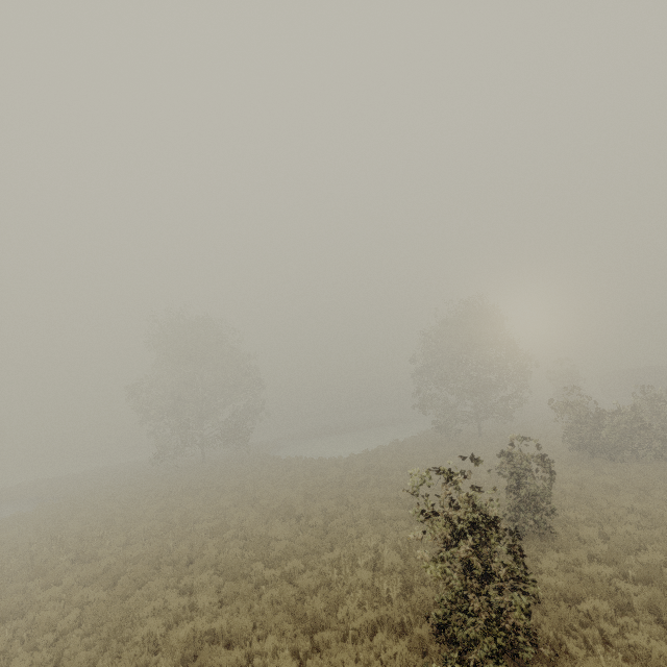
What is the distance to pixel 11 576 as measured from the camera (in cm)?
1346

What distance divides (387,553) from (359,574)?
181cm

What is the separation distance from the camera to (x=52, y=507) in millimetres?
24750

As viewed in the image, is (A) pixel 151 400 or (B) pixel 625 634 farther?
(A) pixel 151 400

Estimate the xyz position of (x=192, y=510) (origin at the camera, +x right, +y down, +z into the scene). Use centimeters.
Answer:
(-855, 1069, 2019)

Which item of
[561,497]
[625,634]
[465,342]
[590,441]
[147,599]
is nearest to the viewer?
[625,634]

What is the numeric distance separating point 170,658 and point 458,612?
6.62m

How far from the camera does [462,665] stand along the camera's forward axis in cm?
596

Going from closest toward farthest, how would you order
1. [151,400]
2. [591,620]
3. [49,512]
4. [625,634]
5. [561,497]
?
1. [625,634]
2. [591,620]
3. [561,497]
4. [49,512]
5. [151,400]

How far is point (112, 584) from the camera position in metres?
11.9

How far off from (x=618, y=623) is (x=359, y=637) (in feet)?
18.9

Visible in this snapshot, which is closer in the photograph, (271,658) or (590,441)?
(271,658)

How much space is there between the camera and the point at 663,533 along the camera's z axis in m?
11.1

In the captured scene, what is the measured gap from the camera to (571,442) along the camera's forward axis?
21.5 metres

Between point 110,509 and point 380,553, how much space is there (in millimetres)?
20406

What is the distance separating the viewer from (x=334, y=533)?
14359 mm

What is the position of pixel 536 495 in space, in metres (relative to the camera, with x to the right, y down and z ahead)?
(7.08, 5.66, 11.65)

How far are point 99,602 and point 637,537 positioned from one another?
56.5ft

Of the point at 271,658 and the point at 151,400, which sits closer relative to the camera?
the point at 271,658

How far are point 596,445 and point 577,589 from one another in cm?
1655
